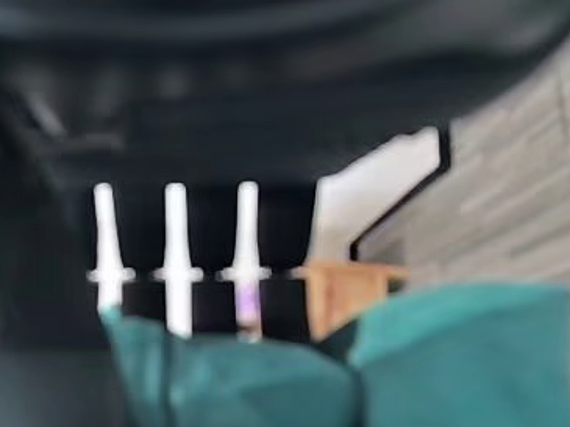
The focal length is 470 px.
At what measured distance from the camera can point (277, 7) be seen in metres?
0.06

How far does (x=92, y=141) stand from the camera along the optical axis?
0.07 metres

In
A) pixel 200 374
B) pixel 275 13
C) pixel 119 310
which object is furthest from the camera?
pixel 119 310

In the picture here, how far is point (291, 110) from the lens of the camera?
73 millimetres

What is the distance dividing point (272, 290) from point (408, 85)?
7.1 centimetres

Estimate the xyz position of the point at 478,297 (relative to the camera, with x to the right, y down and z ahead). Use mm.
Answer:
(42, 19, 110)

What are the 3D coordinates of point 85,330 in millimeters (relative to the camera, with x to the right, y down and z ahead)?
(-30, 18, 67)

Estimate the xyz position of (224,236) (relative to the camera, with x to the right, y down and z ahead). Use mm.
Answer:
(-16, 6, 123)

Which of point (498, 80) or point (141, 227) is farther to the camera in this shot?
point (141, 227)

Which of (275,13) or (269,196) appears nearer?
(275,13)

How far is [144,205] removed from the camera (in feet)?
0.40

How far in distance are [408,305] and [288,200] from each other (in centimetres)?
3.8

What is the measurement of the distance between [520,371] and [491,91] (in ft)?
0.19

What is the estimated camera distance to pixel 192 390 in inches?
3.12

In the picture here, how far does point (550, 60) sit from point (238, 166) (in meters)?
0.05

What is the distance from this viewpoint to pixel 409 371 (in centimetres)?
9.5

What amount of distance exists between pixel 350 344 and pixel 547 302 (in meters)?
0.04

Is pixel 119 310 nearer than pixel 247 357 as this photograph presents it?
No

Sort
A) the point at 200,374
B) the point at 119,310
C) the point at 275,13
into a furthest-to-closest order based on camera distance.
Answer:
the point at 119,310
the point at 200,374
the point at 275,13

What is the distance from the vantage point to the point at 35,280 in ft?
0.20

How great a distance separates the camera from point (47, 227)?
64 millimetres

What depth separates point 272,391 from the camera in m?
0.08
